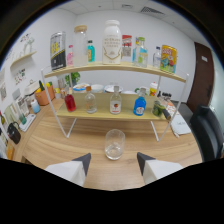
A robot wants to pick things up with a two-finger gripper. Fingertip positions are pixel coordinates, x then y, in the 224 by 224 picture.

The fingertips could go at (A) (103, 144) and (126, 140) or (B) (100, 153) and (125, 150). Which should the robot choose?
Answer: A

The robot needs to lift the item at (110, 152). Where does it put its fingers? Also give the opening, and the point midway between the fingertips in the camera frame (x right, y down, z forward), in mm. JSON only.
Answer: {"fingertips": [[102, 141], [127, 142]], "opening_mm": 83, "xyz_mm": [10, 98, 279]}

